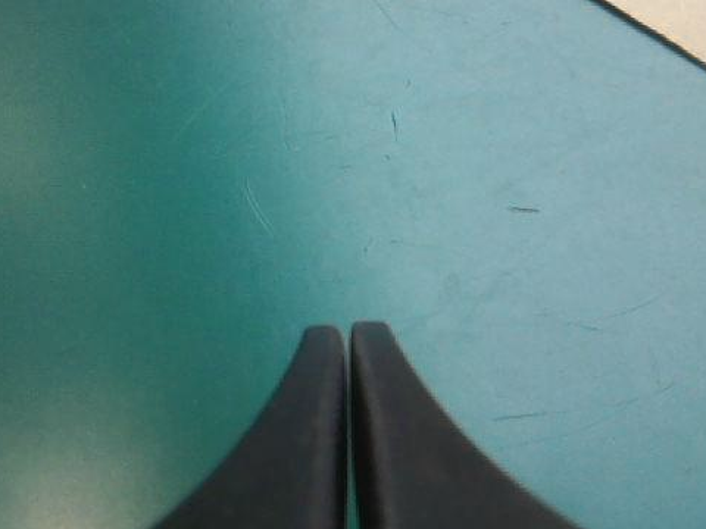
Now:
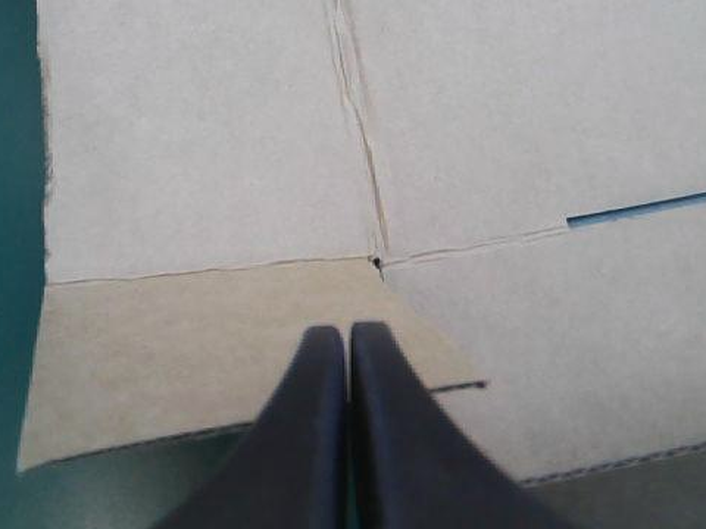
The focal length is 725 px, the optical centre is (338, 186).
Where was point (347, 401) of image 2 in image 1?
on the gripper
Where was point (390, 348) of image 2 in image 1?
on the gripper
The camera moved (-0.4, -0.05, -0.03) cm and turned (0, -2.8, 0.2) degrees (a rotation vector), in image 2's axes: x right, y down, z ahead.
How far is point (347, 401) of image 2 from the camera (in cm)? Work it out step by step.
In image 1: it moves with the camera, so can't triangulate
Depth by eye ≈ 10.0 cm
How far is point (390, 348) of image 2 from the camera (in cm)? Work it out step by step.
In image 1: it moves with the camera, so can't triangulate
Depth by eye ≈ 10.6 cm
